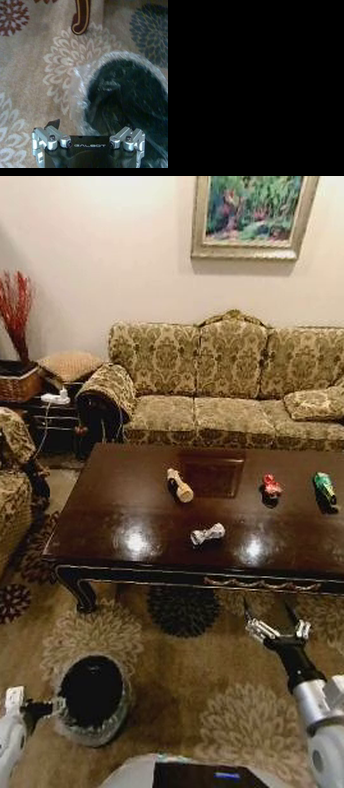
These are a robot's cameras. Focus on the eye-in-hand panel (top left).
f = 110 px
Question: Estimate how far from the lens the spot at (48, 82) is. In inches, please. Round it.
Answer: Roughly 22 inches.

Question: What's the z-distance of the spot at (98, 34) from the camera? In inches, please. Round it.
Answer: Roughly 26 inches.

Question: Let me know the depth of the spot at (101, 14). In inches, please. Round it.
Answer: Roughly 28 inches.

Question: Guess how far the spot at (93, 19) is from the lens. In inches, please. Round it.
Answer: Roughly 27 inches.

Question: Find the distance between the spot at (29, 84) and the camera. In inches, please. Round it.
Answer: Roughly 21 inches.

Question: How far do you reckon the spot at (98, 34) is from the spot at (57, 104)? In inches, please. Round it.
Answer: Roughly 15 inches.

